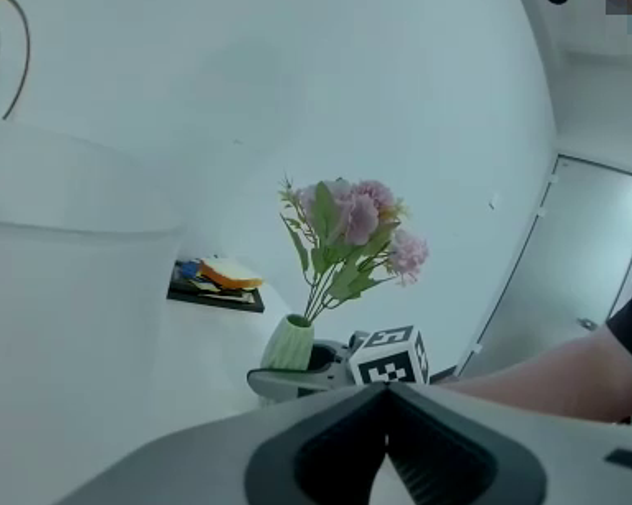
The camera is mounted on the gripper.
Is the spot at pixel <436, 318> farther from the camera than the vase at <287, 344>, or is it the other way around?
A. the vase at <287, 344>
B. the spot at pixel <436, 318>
B
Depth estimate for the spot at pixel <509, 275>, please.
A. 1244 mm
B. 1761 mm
B
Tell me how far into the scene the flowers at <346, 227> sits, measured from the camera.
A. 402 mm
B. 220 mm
B
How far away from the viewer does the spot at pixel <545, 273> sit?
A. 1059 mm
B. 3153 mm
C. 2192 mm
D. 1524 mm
D
